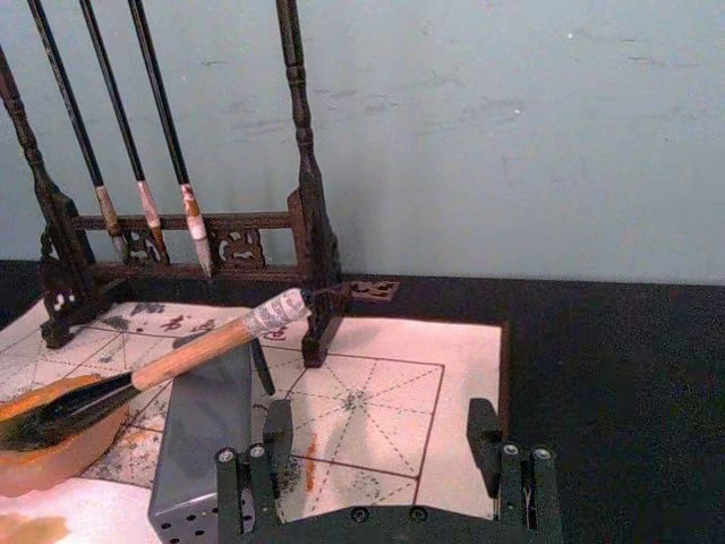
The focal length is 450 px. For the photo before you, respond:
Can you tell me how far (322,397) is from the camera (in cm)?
30.6

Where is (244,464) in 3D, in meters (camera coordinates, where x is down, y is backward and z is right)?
(0.059, -0.137, -0.036)

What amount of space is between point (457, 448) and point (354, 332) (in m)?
0.14

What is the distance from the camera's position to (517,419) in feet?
0.91

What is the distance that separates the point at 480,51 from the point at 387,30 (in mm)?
79

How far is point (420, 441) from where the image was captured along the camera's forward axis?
26.4cm

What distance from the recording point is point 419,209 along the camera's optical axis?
17.06 inches

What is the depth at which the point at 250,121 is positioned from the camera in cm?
44.3

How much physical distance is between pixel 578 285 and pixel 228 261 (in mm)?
312

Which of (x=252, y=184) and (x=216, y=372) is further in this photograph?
(x=252, y=184)

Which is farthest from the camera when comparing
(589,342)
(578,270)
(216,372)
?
(578,270)

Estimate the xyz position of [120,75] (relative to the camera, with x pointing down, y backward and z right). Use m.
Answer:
(-0.205, -0.460, -0.249)

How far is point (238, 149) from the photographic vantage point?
461 mm

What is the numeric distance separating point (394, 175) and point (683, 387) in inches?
11.00

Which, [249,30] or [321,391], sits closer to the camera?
[321,391]

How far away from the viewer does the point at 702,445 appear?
245 millimetres

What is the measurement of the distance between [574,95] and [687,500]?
11.27 inches

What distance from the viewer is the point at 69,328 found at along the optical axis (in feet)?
1.43

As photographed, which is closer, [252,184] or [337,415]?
[337,415]

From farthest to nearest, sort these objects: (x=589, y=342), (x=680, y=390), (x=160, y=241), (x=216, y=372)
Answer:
(x=160, y=241)
(x=589, y=342)
(x=680, y=390)
(x=216, y=372)

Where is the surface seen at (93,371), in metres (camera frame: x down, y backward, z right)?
(0.083, -0.372, -0.224)

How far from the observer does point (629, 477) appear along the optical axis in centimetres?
23.4

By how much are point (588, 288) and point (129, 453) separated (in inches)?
15.11
